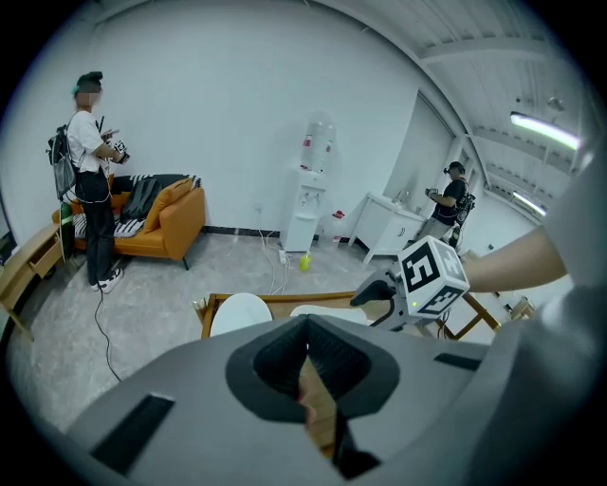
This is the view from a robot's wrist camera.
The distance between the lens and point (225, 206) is 54.9 in.
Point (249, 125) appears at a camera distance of 40.0 in.
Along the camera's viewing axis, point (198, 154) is 40.4 in out.
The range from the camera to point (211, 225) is 57.7 in.
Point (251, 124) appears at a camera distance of 40.0 in.
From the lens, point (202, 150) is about 40.2 in away.
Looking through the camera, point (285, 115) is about 40.4 in away.
